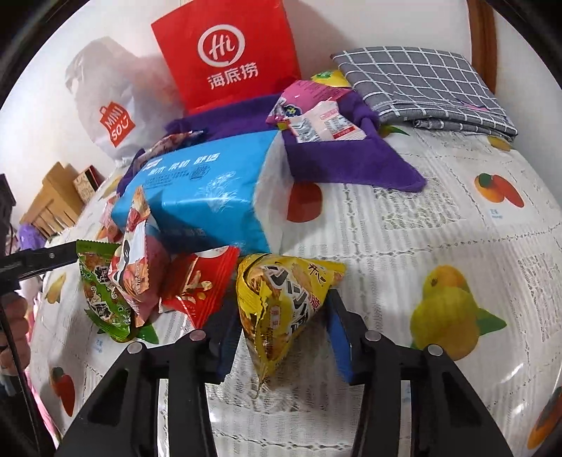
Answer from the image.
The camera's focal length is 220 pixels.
> Estimate the true distance between the surface at column 135, row 87 and the surface at column 325, row 222.
a. 28.2 cm b. 97.3 cm c. 64.4 cm d. 42.6 cm
d.
> Estimate the true distance between the surface at column 335, row 143 and the surface at column 429, row 334.
a. 15.8 cm b. 8.4 cm
a.
> Estimate the true distance between the surface at column 379, row 278 and the surface at column 162, row 178.
a. 17.4 cm b. 9.2 cm
a.
> In this image, which is closer: the surface at column 135, row 87 or the surface at column 162, row 178?
a. the surface at column 135, row 87 b. the surface at column 162, row 178
b.
> From this vantage point, how far off is the surface at column 429, row 334?
a. 19.5 cm b. 9.6 cm
b.
> Which is farther away in this picture, the surface at column 379, row 278 or the surface at column 243, row 380?
a. the surface at column 243, row 380 b. the surface at column 379, row 278
b.
> Would the surface at column 325, row 222 be more than 30 cm from the camera in this shot?
a. Yes b. No
b.
> Range to the surface at column 335, row 143?
a. 16.7 cm b. 11.4 cm c. 24.4 cm
a.
